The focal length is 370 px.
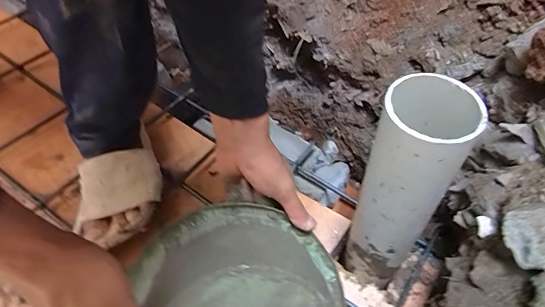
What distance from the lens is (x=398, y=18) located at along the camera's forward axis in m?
0.602

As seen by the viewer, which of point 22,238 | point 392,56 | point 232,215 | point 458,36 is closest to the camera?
point 22,238

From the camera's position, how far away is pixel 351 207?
2.093 ft

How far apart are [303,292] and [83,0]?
0.345m

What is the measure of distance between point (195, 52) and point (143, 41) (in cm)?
12.6

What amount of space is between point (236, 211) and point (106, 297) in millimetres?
209

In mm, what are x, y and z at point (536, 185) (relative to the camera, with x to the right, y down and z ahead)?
(292, 35, 392)

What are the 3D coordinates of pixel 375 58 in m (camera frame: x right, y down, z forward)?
(0.177, -0.163, 0.619)

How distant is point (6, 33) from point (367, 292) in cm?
92.6

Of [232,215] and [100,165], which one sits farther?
[100,165]

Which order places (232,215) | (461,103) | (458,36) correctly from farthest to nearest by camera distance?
(458,36) > (232,215) > (461,103)

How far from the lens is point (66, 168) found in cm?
66.9

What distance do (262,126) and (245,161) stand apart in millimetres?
44

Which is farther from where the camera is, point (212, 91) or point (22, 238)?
point (212, 91)

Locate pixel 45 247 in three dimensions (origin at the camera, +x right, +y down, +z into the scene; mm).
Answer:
(-152, 63, 252)

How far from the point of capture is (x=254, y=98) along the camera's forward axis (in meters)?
0.371

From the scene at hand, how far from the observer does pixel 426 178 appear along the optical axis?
33.7cm

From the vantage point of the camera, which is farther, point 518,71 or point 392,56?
point 392,56

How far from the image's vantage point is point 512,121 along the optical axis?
0.477 meters

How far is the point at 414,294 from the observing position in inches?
21.08

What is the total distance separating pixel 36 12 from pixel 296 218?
0.374m

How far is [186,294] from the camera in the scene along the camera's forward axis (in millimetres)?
272

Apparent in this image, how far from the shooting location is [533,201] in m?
0.381
